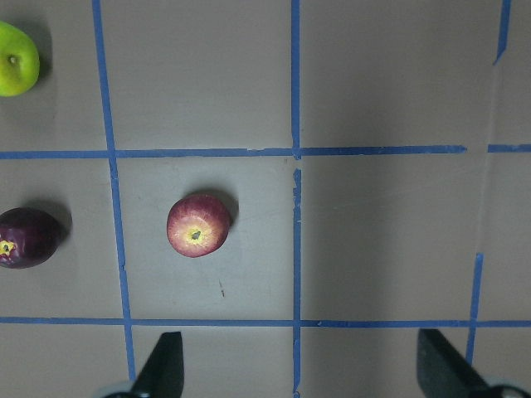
How much is the width of the red apple? Tell me briefly.
Answer:
The red apple has a width of 76 mm.
